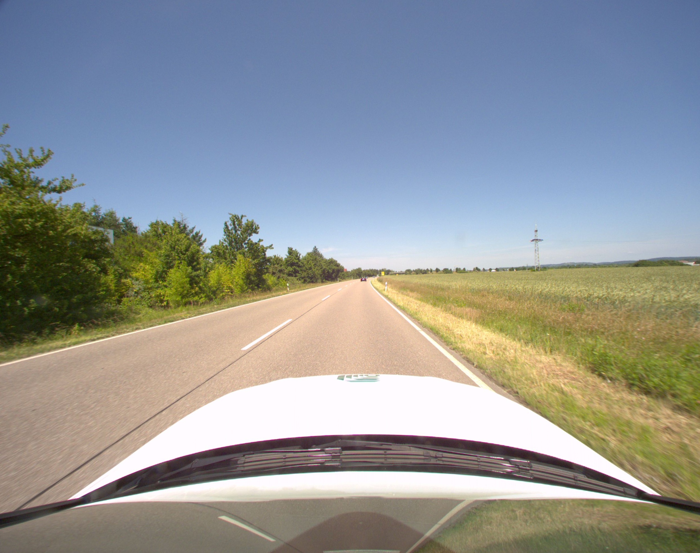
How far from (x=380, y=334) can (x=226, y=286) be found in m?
20.4

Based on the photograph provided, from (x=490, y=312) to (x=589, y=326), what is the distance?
387 cm

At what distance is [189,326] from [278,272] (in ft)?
96.3

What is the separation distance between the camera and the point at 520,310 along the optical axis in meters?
9.37

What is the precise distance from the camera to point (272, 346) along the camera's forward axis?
5819mm

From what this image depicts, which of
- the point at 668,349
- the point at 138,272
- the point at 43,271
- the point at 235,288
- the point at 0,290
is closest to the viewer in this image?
the point at 668,349

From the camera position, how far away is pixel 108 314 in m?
11.4

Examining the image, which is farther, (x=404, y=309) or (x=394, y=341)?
(x=404, y=309)

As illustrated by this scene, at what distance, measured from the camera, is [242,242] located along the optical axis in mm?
27859

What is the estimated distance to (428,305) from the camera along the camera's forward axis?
45.4ft

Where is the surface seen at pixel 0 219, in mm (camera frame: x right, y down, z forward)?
(-10246, -1594, 7578)

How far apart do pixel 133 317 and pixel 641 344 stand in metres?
17.0

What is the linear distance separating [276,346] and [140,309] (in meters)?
11.5

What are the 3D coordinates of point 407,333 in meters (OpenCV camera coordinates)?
(1.39, 1.52, 6.91)

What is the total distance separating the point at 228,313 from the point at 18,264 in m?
6.21

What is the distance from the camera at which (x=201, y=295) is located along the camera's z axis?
17248 millimetres

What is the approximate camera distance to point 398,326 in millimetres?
7948

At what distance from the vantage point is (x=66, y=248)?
379 inches

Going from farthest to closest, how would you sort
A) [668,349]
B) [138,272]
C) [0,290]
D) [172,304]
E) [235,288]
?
[235,288], [138,272], [172,304], [0,290], [668,349]

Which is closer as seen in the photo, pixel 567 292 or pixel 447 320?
pixel 447 320

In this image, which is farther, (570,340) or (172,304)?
(172,304)

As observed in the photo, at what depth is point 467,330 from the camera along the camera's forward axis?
7095 mm

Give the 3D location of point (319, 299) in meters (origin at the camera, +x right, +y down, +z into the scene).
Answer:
(-2.41, 1.64, 18.07)
